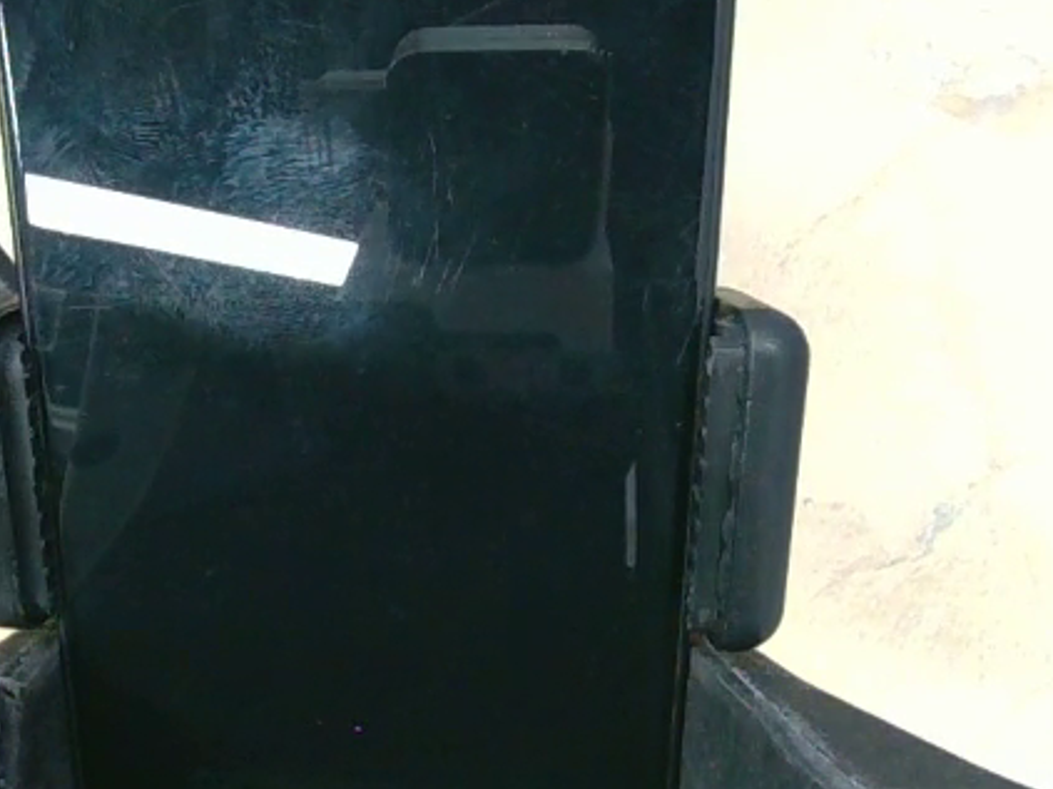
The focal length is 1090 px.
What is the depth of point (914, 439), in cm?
30.9
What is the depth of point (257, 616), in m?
0.120
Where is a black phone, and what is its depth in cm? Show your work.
Pixel: (364, 93)
Endpoints: (51, 466), (690, 466)
Size in the image = 690 − 51 = 639 px
Actual size ≈ 6.7 cm
Depth = focal length × actual size / size in the image = 1090 × 6.7 / 639 = 11.4 cm
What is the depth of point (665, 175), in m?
0.105
